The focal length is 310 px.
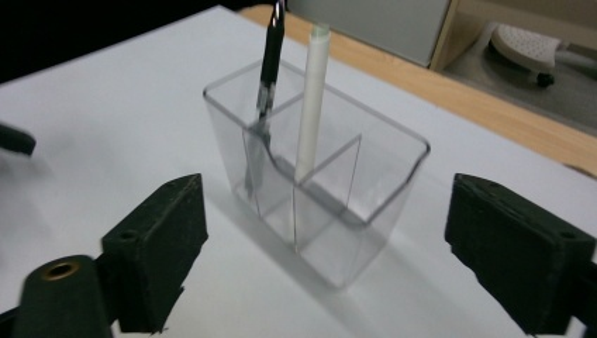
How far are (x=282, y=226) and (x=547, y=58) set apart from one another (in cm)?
172.2

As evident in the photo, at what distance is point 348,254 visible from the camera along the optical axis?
0.16 meters

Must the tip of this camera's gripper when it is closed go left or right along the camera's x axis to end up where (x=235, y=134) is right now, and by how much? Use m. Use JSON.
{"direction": "left", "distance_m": 0.046}

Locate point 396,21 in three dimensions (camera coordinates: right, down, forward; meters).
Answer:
(0.449, -0.671, 1.378)

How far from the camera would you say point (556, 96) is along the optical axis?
136.6 centimetres

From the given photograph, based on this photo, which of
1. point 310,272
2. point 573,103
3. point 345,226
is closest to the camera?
point 345,226

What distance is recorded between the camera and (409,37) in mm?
1387

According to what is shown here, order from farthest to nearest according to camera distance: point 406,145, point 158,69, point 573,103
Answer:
point 573,103, point 158,69, point 406,145

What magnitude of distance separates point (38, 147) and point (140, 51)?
19.1 cm

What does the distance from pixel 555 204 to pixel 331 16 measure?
156.4 cm

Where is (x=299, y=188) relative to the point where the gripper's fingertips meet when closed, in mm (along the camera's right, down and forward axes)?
(-8, 1, 48)

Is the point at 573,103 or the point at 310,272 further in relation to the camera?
the point at 573,103

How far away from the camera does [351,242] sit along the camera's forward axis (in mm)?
154

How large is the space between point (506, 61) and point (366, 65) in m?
1.55

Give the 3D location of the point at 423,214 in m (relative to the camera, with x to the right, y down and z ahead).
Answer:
(0.102, 0.037, 0.248)

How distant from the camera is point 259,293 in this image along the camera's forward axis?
20.9cm

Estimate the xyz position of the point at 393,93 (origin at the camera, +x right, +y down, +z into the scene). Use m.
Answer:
(0.112, -0.089, 0.356)

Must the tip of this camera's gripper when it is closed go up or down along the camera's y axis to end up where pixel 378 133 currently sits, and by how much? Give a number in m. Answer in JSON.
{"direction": "up", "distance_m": 0.030}

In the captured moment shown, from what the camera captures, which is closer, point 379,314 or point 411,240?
point 379,314

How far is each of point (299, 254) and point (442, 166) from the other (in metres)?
0.16

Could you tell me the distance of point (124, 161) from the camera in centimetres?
29.1

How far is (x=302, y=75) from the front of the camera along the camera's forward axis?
0.684ft

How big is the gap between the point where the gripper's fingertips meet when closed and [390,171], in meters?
0.09

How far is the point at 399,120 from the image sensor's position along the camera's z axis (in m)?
0.32

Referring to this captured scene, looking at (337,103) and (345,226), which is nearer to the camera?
(345,226)

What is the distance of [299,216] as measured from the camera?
0.594ft

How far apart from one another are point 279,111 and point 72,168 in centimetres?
22.6
